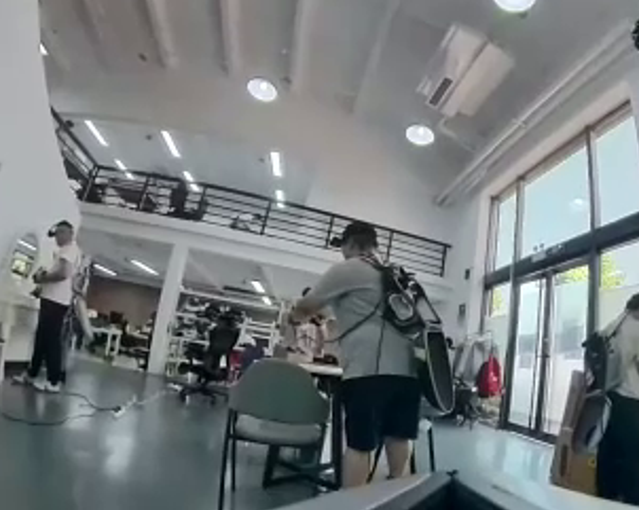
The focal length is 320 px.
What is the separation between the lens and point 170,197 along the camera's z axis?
278.48 inches

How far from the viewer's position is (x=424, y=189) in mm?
7602

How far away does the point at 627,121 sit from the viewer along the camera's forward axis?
2.962 m

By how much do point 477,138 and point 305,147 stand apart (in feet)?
12.314

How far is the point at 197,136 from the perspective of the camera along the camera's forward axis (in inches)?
302.24

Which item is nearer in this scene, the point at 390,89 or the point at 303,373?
the point at 303,373

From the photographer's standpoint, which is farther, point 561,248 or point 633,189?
point 561,248

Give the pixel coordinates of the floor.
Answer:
(56, 483)

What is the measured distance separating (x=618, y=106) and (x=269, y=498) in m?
5.918

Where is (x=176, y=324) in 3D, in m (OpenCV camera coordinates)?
(-2.752, 1.214, 6.279)

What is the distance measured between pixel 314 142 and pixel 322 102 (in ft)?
3.235

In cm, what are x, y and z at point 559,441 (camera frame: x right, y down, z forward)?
(185.2, 151.7, 178.3)

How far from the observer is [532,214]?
466.6 cm

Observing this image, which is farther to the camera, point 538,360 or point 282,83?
point 282,83

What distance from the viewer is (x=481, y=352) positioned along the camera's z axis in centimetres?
426.4

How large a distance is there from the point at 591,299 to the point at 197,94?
861.6 cm

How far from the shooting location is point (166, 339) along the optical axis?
603.6 centimetres

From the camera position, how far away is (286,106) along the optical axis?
759.5 cm
